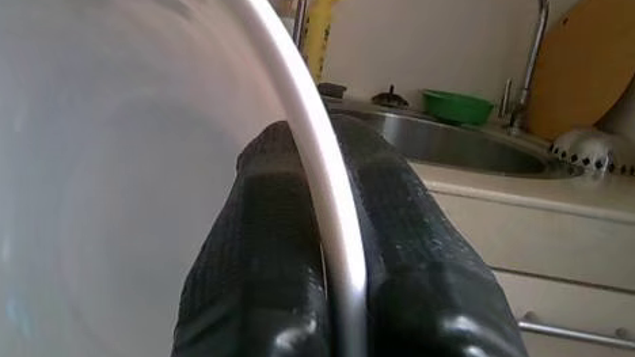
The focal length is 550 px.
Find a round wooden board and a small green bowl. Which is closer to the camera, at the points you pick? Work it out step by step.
Round wooden board: pixel (593, 63), depth ≈ 90.8 cm
Small green bowl: pixel (457, 106), depth ≈ 100.5 cm
Compare the depths: 90.8 < 100.5
Closer: round wooden board
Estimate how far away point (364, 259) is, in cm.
6.0
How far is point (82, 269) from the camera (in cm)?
13.6
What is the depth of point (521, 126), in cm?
103.6
